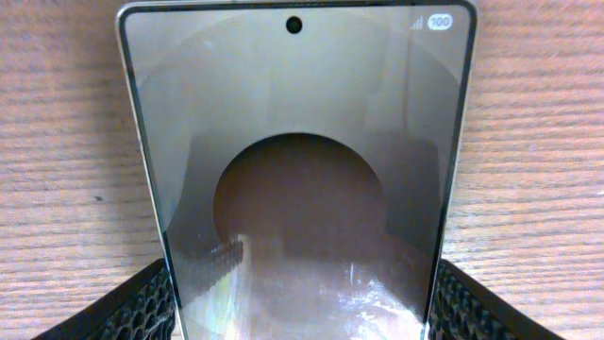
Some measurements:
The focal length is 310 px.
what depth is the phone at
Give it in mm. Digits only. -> 75
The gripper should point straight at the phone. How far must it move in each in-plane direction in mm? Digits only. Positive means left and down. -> (1, -56)
